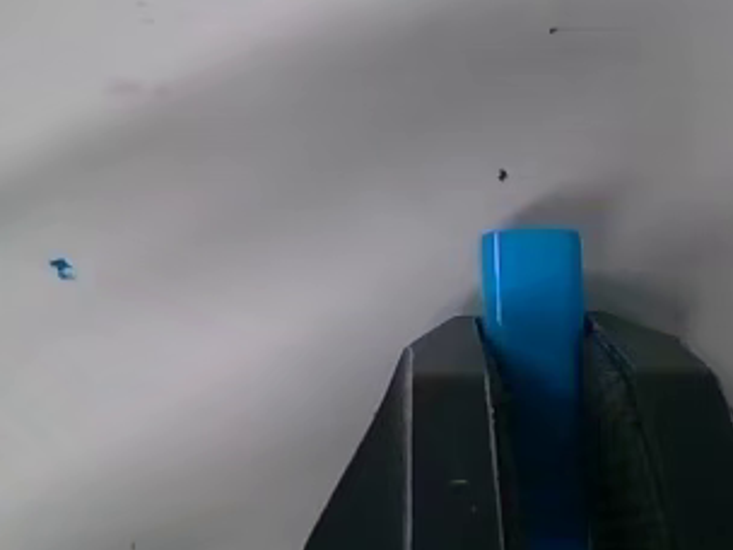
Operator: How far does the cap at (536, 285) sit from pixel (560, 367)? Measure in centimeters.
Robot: around 0.8 centimetres
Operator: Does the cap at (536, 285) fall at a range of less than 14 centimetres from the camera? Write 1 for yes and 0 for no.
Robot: 1
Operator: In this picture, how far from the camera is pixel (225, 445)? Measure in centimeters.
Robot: around 10.3 centimetres
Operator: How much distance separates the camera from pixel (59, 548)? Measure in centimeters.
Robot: around 10.2 centimetres
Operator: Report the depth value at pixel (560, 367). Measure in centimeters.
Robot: around 9.1 centimetres
